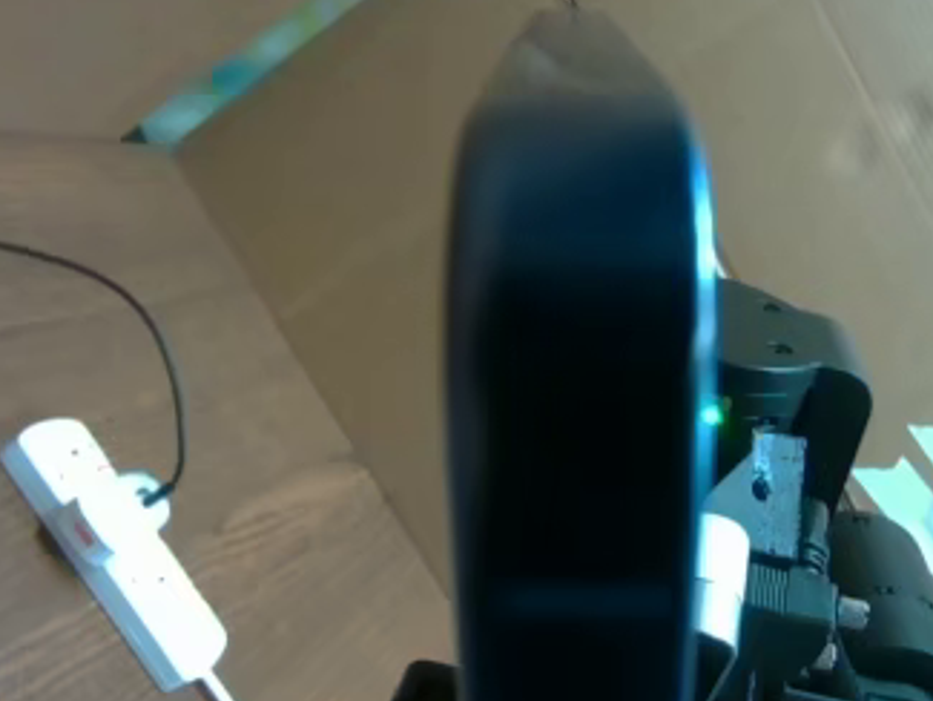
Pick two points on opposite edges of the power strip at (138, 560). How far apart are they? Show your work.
True size ≈ 21.0 cm
Edges: (41, 423), (213, 666)
Size in the image = √((213 - 41)² + (666 - 423)²) = 298 px
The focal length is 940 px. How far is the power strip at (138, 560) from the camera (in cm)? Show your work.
Distance from the camera = focal length × true size / size in the image = 940 × 21.0 / 298 = 66.2 cm
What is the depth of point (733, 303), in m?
0.257
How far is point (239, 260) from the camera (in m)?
1.012
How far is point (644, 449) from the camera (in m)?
0.048
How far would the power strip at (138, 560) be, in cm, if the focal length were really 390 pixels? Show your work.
Distance from the camera = focal length × true size / size in the image = 390 × 21.0 / 298 = 27.5 cm
